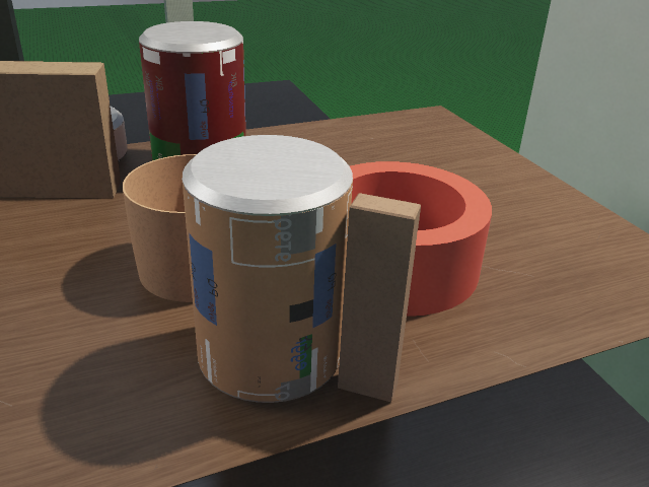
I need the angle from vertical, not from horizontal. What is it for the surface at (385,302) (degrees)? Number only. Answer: 0
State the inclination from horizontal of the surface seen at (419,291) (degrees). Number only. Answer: 90
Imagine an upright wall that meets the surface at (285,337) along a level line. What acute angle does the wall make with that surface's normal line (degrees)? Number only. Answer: 90
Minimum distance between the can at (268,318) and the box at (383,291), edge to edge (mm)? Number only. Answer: 3
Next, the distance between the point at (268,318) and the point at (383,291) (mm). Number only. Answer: 51
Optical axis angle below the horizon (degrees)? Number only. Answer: 32
